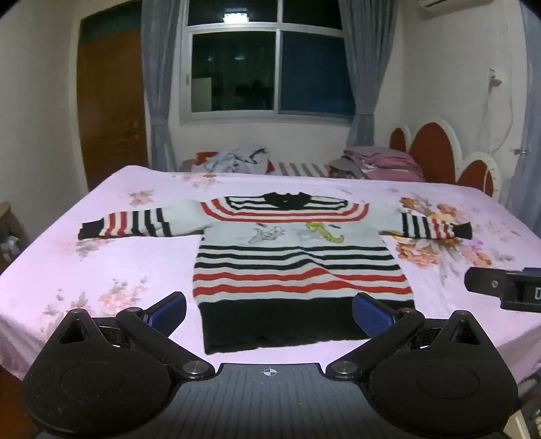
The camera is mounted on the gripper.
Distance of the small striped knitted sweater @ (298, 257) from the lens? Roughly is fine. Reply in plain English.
That's 20 inches.

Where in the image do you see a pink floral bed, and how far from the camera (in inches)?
(101, 270), 17 inches

